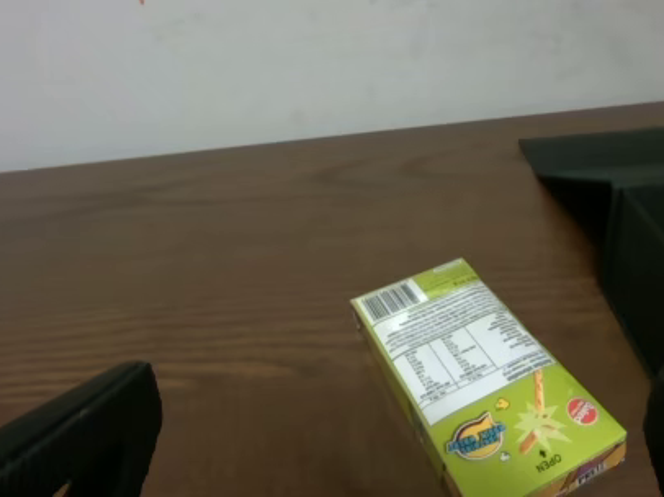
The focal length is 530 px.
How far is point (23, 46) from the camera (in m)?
0.546
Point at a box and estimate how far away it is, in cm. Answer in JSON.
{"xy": [519, 437], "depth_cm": 24.0}
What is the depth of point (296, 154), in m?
0.588
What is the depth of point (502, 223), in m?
0.434
